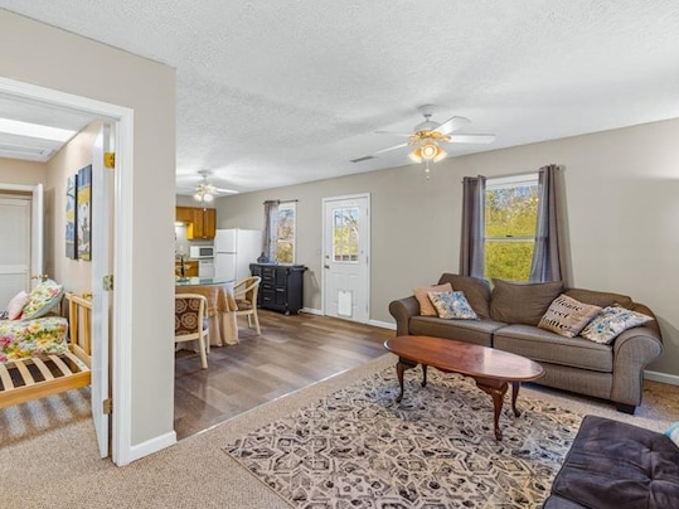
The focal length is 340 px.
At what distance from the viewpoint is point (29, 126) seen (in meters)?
3.15

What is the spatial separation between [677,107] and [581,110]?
0.79 metres

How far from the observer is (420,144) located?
3581 mm

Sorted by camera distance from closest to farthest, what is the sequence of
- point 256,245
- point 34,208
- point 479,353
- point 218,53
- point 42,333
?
point 218,53 < point 479,353 < point 42,333 < point 34,208 < point 256,245

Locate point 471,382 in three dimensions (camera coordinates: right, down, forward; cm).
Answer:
(125, 122, 338)

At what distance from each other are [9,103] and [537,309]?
527 cm

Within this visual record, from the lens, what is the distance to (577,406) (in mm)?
2992

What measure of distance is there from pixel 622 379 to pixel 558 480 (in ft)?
6.70

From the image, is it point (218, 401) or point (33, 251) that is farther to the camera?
point (33, 251)

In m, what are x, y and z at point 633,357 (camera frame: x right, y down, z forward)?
(2.30, 0.81, 2.87)

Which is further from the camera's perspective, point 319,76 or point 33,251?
point 33,251

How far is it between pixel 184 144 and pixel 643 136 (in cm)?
489

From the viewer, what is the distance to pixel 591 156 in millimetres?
3852

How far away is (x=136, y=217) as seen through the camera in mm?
2028

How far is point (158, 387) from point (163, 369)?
0.36 feet

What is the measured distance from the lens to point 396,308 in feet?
13.5

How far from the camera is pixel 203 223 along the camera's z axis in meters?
8.29

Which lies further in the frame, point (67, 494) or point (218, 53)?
point (218, 53)

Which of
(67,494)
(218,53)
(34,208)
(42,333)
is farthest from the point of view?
(34,208)

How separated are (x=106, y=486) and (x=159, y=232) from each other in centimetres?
146

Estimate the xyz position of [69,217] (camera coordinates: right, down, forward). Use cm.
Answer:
(-283, -39, 343)

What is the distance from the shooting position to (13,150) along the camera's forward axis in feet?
12.6

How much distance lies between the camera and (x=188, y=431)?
2.39 meters
